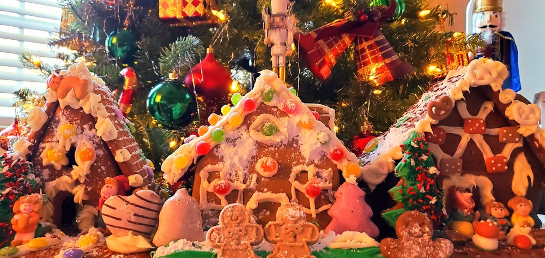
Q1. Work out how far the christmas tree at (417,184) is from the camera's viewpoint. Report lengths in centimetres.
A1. 40.8 cm.

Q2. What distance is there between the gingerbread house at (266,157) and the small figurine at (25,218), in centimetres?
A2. 23.7 cm.

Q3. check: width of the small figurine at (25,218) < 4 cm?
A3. Yes.

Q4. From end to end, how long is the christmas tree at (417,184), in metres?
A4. 0.094 m.

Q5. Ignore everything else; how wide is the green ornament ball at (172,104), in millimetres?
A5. 64 mm.

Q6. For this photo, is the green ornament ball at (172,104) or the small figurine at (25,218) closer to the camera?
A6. The small figurine.

